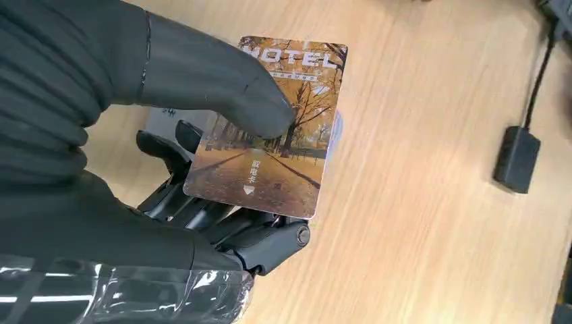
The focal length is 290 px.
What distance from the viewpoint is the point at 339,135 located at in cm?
24.9

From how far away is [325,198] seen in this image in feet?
0.811

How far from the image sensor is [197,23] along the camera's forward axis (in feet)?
0.662

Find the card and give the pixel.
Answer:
(278, 155)
